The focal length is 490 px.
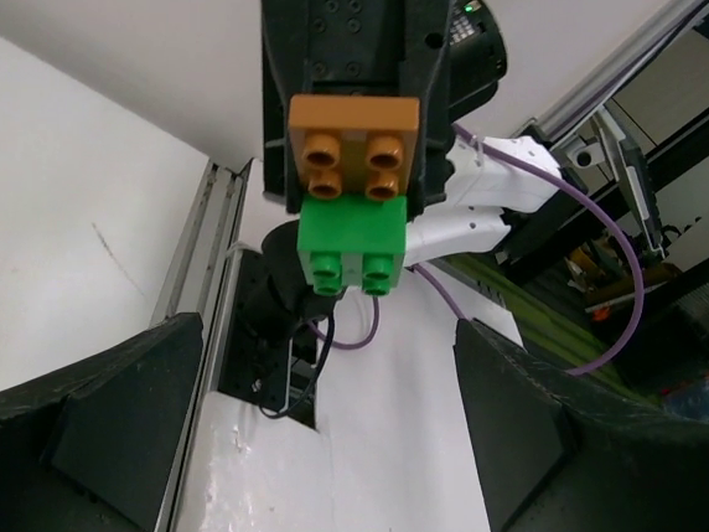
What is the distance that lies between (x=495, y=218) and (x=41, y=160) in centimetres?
46.9

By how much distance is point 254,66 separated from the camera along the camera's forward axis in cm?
63.5

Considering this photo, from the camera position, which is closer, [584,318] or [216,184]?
[216,184]

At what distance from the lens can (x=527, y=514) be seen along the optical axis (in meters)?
0.089

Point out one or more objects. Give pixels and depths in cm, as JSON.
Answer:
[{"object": "green brick", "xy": [347, 248], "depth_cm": 13.6}]

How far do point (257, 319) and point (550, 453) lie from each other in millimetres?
440

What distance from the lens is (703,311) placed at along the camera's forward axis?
354.5cm

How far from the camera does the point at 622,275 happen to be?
13.415 ft

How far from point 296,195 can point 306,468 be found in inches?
15.24

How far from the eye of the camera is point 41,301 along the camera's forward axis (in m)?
0.398

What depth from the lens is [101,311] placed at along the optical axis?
0.428 meters

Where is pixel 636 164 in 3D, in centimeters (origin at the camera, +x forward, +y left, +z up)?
(63.2, -36.3, 13.1)

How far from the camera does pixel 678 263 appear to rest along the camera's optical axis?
369.5cm

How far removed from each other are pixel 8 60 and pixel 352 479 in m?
0.596

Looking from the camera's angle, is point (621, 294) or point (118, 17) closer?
point (118, 17)

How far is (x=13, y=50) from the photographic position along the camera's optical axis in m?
0.550

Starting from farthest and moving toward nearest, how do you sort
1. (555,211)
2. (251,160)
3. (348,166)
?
(251,160), (555,211), (348,166)

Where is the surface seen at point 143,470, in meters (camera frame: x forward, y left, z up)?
(0.107, 0.048, -0.046)
